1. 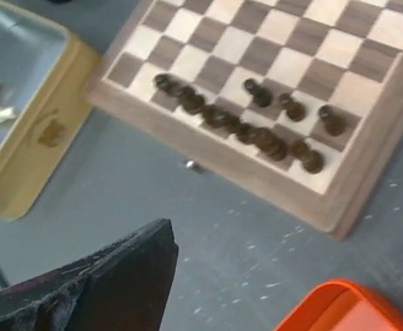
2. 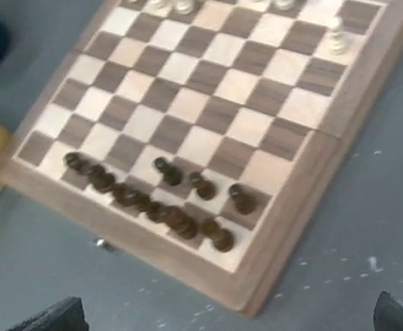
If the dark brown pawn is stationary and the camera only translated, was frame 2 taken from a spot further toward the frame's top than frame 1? Yes
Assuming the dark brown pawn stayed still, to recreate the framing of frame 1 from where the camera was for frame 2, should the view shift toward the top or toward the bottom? Toward the bottom
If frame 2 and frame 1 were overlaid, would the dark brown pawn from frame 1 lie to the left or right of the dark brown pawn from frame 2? Right
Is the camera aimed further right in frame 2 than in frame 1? Yes
